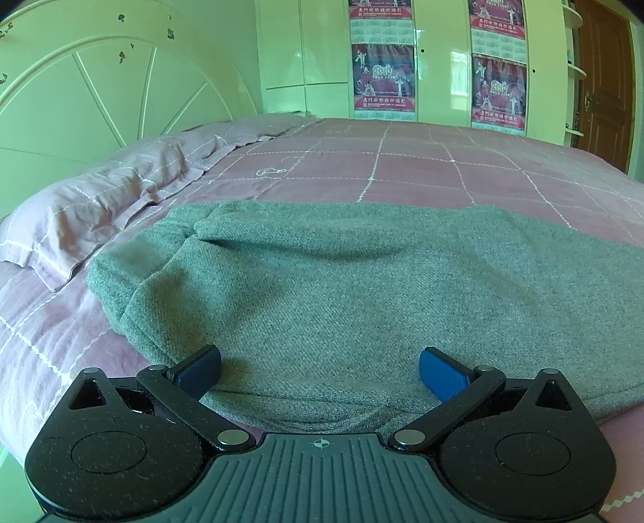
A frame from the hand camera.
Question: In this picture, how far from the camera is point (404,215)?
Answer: about 27.4 cm

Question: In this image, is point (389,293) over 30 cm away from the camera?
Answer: no

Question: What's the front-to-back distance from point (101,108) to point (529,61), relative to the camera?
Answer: about 57.4 cm

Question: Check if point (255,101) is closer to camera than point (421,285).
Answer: no

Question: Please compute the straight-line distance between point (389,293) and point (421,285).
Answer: about 2.3 cm

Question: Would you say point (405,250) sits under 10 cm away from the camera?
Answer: no

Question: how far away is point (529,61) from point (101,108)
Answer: about 222.0 cm

